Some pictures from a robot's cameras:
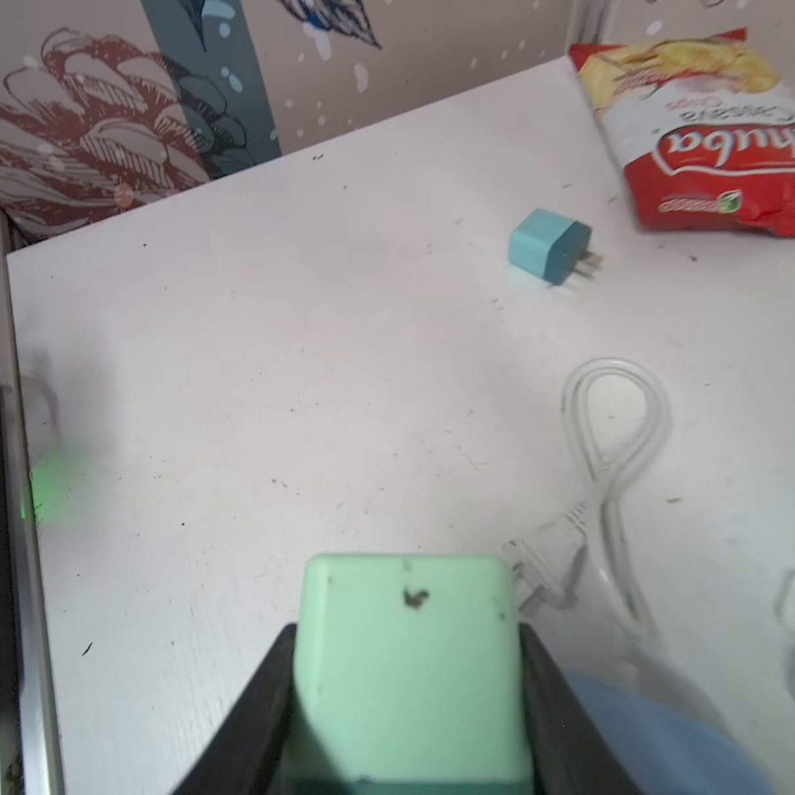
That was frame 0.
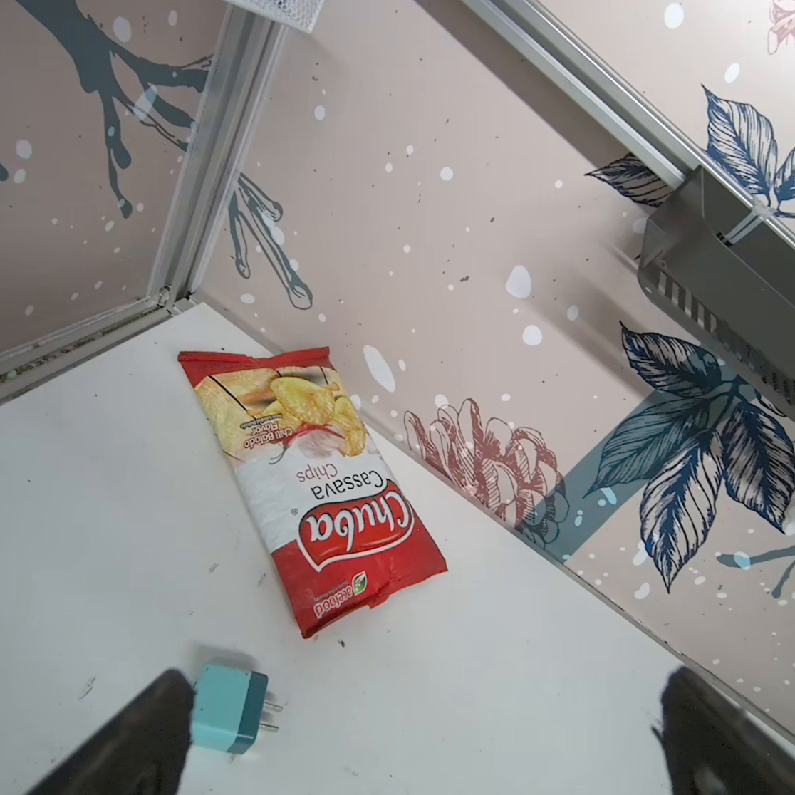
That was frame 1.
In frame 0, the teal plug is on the right.
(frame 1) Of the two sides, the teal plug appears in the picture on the left.
